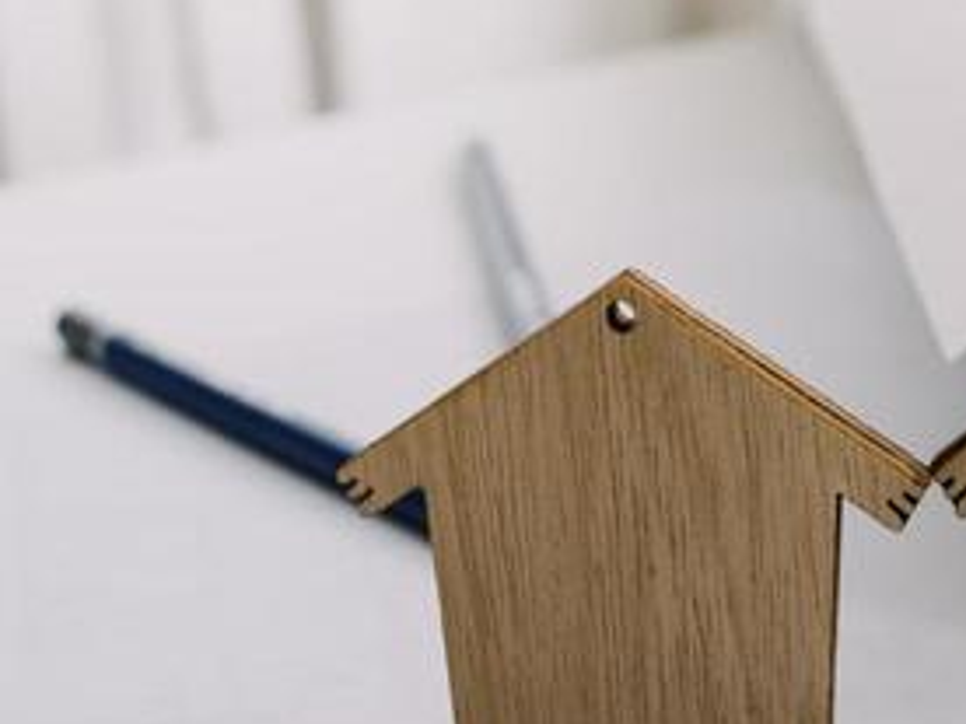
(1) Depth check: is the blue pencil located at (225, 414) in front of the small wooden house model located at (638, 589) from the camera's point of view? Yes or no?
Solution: no
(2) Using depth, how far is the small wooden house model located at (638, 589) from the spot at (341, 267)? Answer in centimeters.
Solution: Best guess: 32.4cm.
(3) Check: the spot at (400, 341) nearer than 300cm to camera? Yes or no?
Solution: yes
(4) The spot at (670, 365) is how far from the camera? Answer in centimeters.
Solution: Maybe 93.8cm.
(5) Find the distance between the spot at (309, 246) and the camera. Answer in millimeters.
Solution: The depth is 1271mm.
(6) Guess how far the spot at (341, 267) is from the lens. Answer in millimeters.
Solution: About 1256mm.
